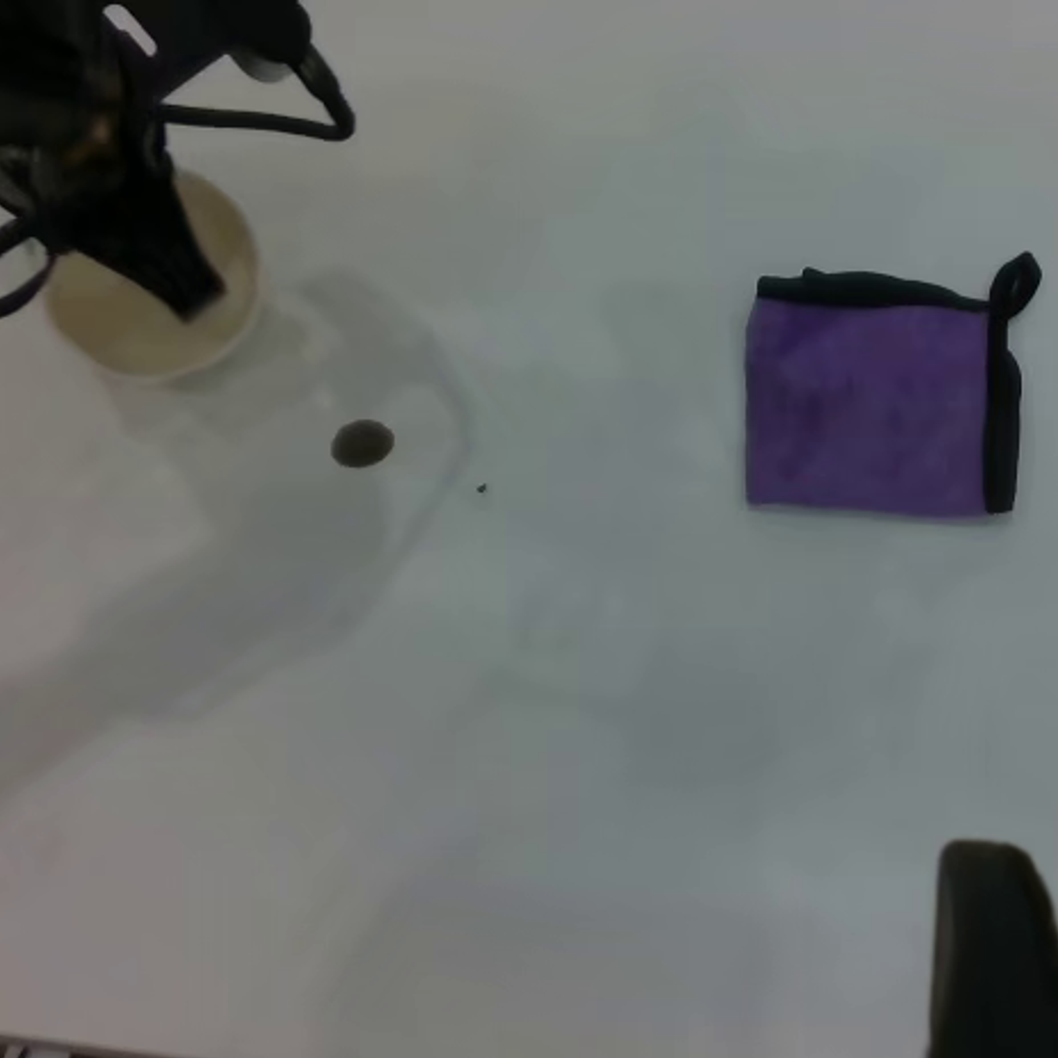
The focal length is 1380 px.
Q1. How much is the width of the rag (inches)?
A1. 5 inches

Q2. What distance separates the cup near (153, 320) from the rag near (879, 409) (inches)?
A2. 12 inches

